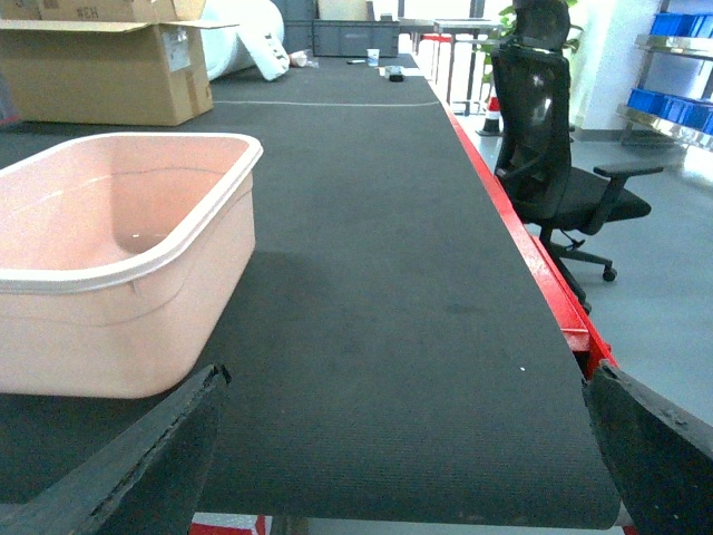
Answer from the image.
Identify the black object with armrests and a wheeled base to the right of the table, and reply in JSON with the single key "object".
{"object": "office chair"}
Is point 66,484 at a shallower depth than the office chair at 552,167? Answer yes or no.
yes
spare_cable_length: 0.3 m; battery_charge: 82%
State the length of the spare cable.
0.3 m
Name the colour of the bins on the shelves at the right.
Blue
Between the long black-matted bench at 368,223 and the office chair at 552,167, how far is it (metres)? Number only.
1.247
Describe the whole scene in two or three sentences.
A long table with a dark mat and a red edge stretches away from the camera in a bright indoor workspace. An open pale pink plastic bin sits on the left, with cardboard boxes and a large white roll behind it. To the right are a black office chair and metal shelves holding blue bins, and dark gripper fingers show at the bottom corners.
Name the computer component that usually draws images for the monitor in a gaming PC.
The graphics card (GPU)
